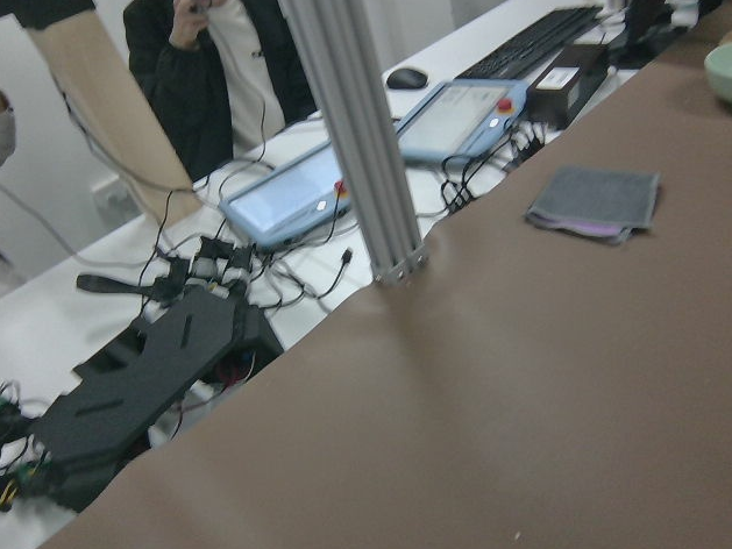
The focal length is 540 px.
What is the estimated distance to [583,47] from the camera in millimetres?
1093

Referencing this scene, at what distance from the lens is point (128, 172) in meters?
0.99

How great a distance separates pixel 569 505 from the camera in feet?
1.31

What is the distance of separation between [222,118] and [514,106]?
2.469ft

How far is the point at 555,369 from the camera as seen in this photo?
0.49 m

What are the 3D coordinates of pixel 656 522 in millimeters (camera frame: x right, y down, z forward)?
(204, 174, 375)

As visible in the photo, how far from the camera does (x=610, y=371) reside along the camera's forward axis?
1.555ft

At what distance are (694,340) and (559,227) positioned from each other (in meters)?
0.20

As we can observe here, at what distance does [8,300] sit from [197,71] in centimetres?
65.8

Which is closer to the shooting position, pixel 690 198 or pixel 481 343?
pixel 481 343

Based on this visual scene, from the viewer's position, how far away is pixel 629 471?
1.332ft

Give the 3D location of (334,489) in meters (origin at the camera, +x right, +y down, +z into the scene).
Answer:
(-0.026, 0.180, 0.453)

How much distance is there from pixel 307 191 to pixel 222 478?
0.61 meters

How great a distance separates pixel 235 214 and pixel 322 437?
60.3 cm

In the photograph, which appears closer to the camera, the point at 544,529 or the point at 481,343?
the point at 544,529

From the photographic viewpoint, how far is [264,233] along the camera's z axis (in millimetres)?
928

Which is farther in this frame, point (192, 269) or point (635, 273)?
point (192, 269)

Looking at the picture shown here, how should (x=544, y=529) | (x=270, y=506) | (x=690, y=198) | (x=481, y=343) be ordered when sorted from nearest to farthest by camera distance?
1. (x=544, y=529)
2. (x=270, y=506)
3. (x=481, y=343)
4. (x=690, y=198)

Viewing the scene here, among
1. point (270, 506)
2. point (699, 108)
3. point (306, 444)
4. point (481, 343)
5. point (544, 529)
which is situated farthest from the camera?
point (699, 108)

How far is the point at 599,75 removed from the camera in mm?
1070

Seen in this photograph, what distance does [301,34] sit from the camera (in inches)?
17.77

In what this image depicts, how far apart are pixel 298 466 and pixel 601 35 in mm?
1206

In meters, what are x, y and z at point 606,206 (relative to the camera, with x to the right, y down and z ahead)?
(0.281, -0.079, 0.630)
